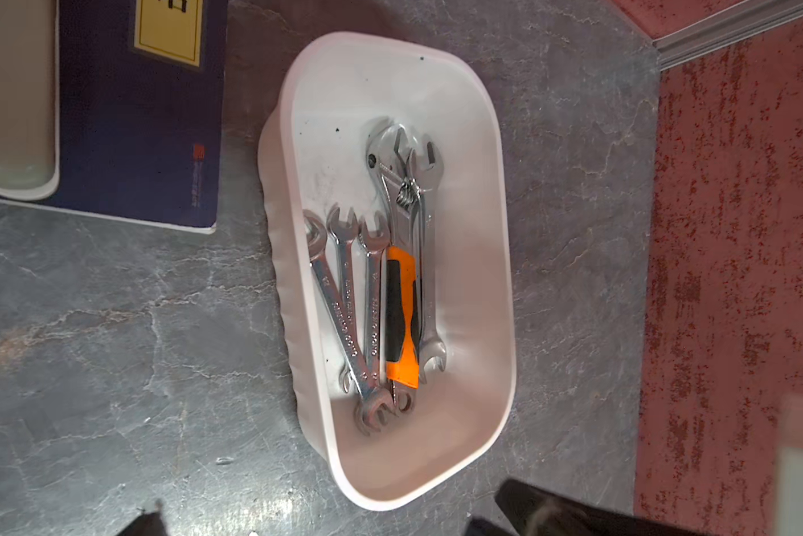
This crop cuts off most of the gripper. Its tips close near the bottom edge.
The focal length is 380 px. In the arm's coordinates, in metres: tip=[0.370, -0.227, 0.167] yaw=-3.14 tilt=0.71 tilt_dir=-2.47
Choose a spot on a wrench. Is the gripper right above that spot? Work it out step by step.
Wrench: pixel (428, 173)
Where the gripper would land: (200, 392)
Offset right in the image ≈ 0.165 m
Offset up in the image ≈ 0.139 m
Image right, in the arm's axes = (cos(yaw), sin(yaw)) = (cos(-3.14), sin(-3.14)) = (-1.000, -0.002)
Image up, in the arm's axes = (-sin(yaw), cos(yaw)) = (0.002, -1.000)
Move = offset right · image right + offset up · image up = 0.165 · (-1.000, -0.002) + 0.139 · (0.002, -1.000) = (-0.165, -0.139) m
New position = tip + move = (0.370, -0.227) + (-0.165, -0.139) = (0.205, -0.366) m
Distance to move = √((-0.165)² + (-0.139)²) = 0.216 m
Lined up (within 0.02 m)? 0.216 ≥ 0.02, so no
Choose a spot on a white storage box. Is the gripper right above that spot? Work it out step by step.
White storage box: pixel (360, 80)
Where the gripper would land: (200, 392)
Offset right in the image ≈ 0.089 m
Offset up in the image ≈ 0.176 m
Image right, in the arm's axes = (cos(yaw), sin(yaw)) = (cos(-3.14), sin(-3.14)) = (-1.000, -0.002)
Image up, in the arm's axes = (-sin(yaw), cos(yaw)) = (0.002, -1.000)
Move = offset right · image right + offset up · image up = 0.089 · (-1.000, -0.002) + 0.176 · (0.002, -1.000) = (-0.089, -0.176) m
New position = tip + move = (0.370, -0.227) + (-0.089, -0.176) = (0.281, -0.403) m
Distance to move = √((-0.089)² + (-0.176)²) = 0.197 m
Lined up (within 0.02 m)? 0.197 ≥ 0.02, so no
